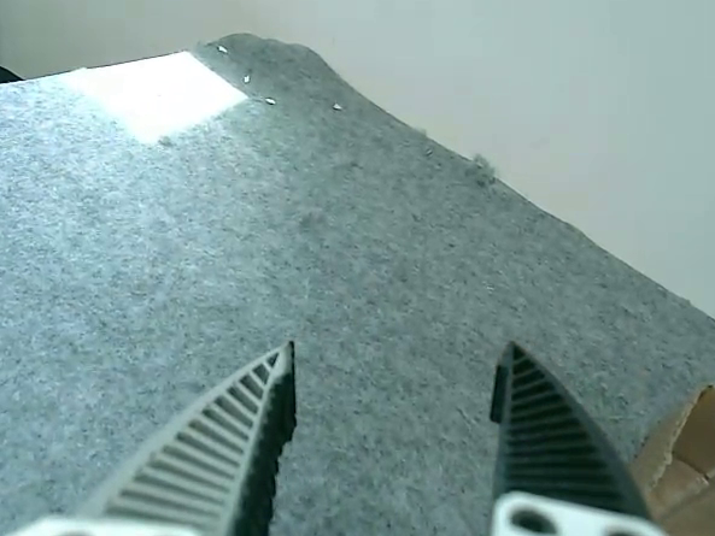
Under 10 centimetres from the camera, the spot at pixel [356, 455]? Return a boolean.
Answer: False
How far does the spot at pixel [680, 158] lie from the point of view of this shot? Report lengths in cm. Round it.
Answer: 44 centimetres
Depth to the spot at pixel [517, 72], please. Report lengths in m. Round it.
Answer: 0.49 metres
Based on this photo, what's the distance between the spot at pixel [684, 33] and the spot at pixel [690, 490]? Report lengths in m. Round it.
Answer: 0.32 metres
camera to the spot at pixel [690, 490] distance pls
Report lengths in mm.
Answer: 286 millimetres
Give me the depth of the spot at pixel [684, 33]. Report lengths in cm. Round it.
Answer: 40 centimetres
